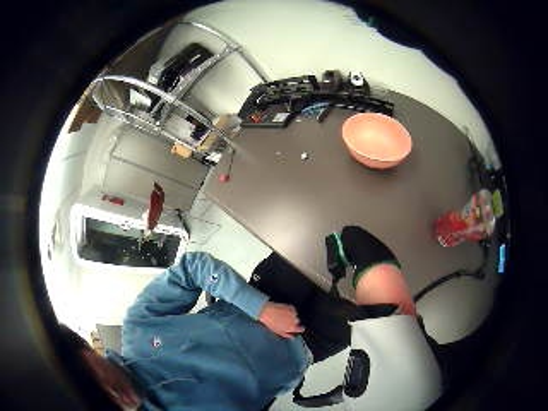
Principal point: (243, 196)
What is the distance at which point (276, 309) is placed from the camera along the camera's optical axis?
23.7 centimetres

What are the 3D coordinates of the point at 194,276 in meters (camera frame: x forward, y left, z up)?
(0.326, 0.138, -0.226)

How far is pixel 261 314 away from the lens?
0.769 feet

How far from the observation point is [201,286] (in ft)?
1.052

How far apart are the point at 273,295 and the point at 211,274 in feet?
0.770

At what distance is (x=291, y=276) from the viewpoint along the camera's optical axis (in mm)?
375

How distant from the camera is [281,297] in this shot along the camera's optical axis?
1.166 ft

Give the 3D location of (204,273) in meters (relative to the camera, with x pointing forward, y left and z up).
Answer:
(0.319, 0.104, -0.207)

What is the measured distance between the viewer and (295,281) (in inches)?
14.12

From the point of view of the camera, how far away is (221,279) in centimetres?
29.7

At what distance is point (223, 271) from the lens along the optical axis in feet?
1.031

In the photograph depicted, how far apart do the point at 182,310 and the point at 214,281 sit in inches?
6.26

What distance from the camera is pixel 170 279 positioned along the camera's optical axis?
12.12 inches

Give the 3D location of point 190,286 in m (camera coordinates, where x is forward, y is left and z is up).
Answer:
(0.317, 0.149, -0.259)
